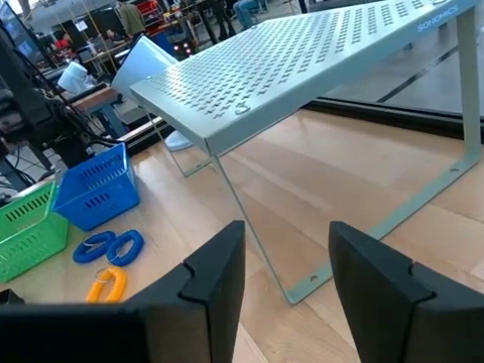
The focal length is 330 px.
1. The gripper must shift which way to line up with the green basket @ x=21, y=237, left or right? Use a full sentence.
To bring the tool in line with the green basket @ x=21, y=237, nudge it left.
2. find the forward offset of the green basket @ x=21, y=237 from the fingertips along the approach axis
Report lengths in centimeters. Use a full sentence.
Measured along the approach axis, the fingertips are short of the green basket @ x=21, y=237 by 26.8 centimeters.
